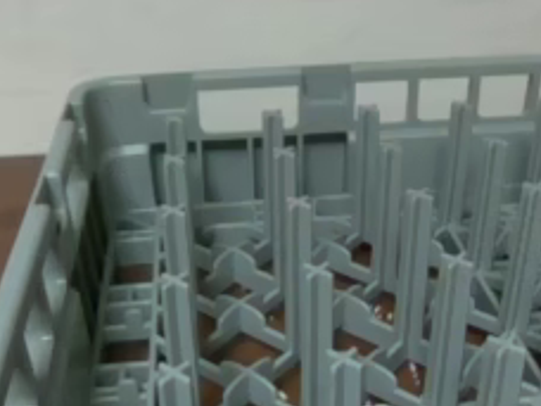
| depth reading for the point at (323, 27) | 22.5 inches. |
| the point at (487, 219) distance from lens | 16.4 inches. |
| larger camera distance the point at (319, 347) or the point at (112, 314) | The point at (112, 314). |
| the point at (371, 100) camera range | 19.0 inches. |
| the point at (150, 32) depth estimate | 22.3 inches. |
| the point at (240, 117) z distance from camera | 18.7 inches. |
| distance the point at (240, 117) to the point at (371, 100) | 3.2 inches. |
